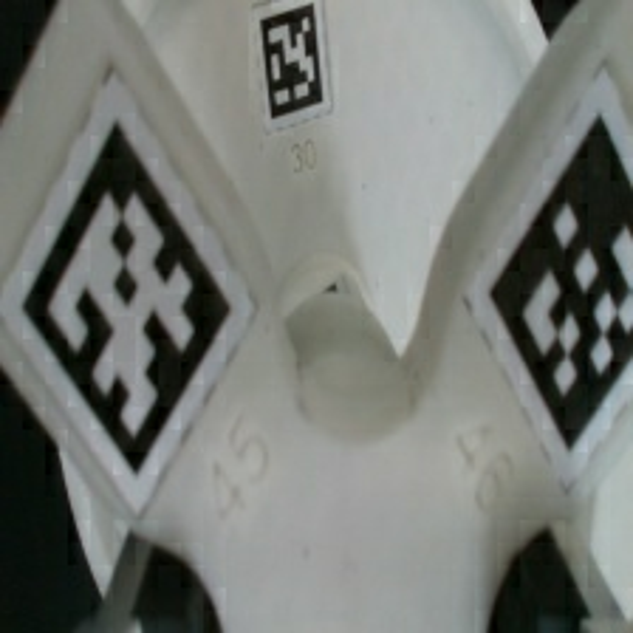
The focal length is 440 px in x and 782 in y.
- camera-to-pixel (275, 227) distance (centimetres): 17.3
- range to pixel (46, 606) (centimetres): 19.2
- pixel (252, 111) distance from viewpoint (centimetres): 16.8
